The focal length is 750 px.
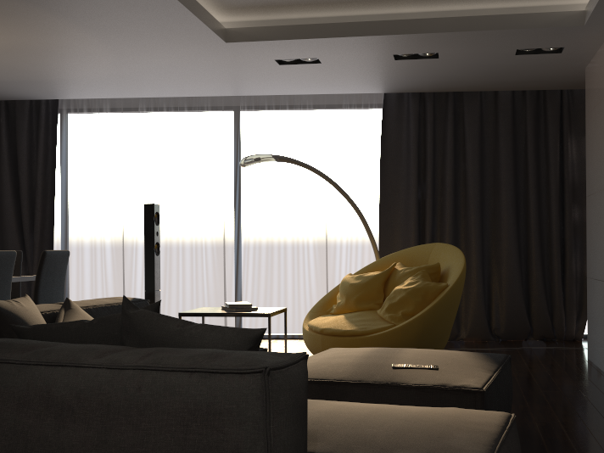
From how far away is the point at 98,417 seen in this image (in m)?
1.93

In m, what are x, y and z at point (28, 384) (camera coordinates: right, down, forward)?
(-0.73, 0.42, 2.04)

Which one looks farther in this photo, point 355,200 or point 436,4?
point 355,200

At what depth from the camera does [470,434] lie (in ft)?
7.16

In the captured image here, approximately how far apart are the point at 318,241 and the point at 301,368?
5987 millimetres

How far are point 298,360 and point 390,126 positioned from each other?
5831mm

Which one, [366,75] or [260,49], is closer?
[260,49]

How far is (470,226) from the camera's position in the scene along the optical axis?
739 centimetres

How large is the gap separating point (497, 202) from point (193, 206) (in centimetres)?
320

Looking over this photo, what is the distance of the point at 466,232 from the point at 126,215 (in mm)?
3608

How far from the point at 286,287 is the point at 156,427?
19.9 feet

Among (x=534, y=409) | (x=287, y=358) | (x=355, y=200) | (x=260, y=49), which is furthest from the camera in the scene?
(x=355, y=200)

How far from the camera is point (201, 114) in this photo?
26.5 ft

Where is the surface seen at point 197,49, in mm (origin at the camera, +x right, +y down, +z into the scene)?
(-798, -1359, 5850)

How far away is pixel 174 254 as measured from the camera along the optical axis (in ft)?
26.6

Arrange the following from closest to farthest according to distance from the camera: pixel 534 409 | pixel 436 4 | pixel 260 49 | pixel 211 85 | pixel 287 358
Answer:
pixel 287 358 → pixel 534 409 → pixel 436 4 → pixel 260 49 → pixel 211 85

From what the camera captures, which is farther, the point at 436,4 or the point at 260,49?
the point at 260,49

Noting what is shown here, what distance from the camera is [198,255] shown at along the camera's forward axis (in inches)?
318

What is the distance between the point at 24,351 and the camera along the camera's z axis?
2139 mm

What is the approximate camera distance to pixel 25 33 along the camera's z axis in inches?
215

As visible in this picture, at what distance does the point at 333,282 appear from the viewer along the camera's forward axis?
7923 mm

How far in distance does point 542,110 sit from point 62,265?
4.75m

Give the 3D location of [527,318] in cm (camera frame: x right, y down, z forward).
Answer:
(228, 93, 741)
